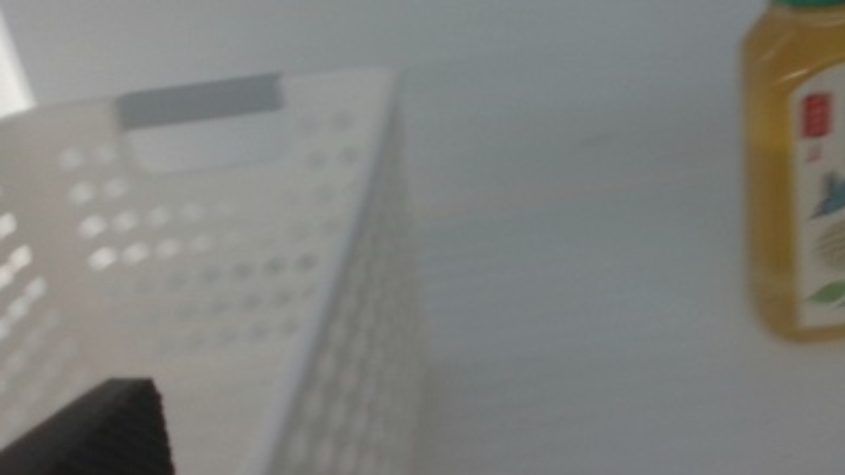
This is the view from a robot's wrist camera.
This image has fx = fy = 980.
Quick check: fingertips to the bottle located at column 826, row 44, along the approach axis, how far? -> 26.2cm
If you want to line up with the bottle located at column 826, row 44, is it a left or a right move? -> Right
